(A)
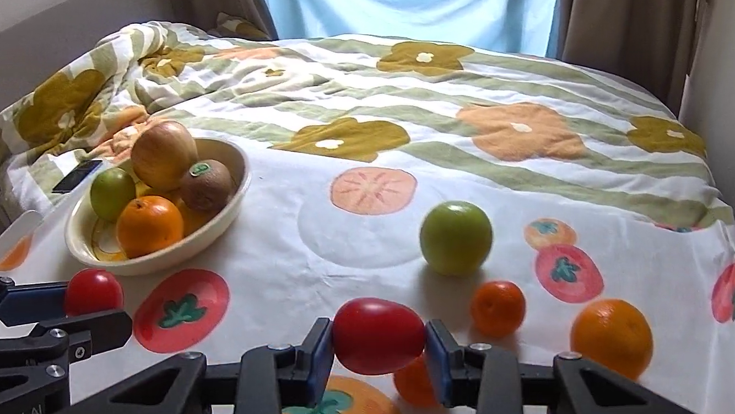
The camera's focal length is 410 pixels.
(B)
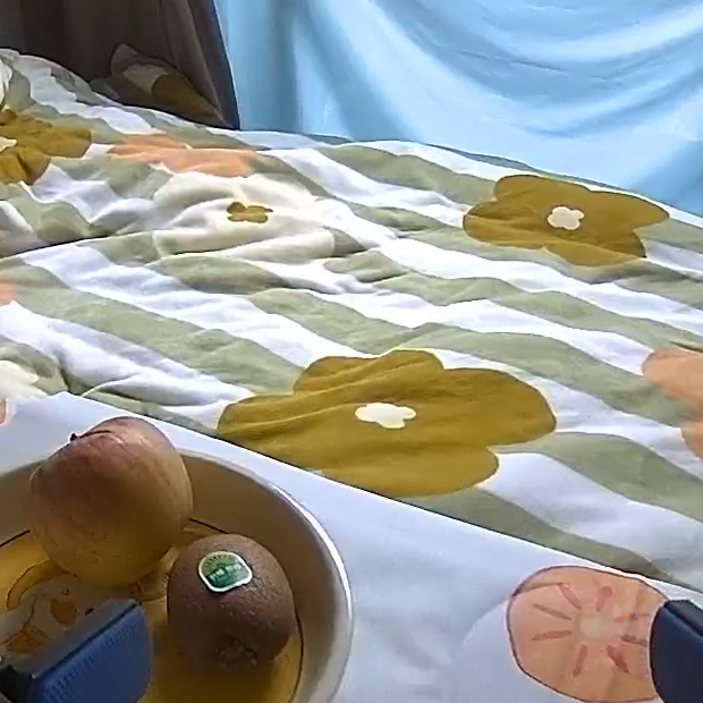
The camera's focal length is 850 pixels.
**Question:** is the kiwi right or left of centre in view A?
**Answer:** Left.

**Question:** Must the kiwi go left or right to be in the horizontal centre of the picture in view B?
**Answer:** Right.

